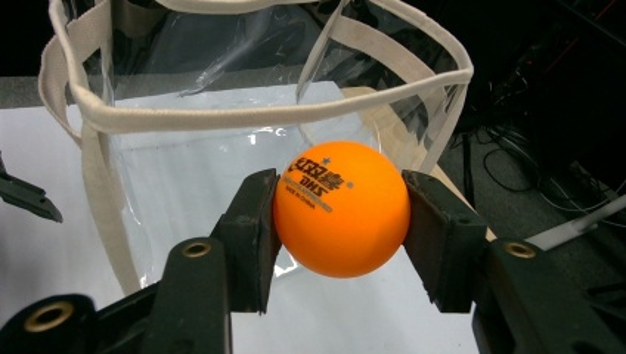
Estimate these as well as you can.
Input: please estimate depth for the spot at pixel (95, 258)
Output: 28.4 centimetres
Input: For the log: distance between the spot at pixel (16, 123) and the spot at pixel (470, 65)?
Output: 44.9 centimetres
Input: What distance separates the spot at pixel (67, 244) from the camera?
Output: 28.6 centimetres
Input: Am I right that the spot at pixel (539, 221) is closer to the camera than the spot at pixel (470, 65), or not?
Output: No
Input: Say which is more distant from the camera: the spot at pixel (16, 123) or the spot at pixel (89, 168).
Output: The spot at pixel (16, 123)
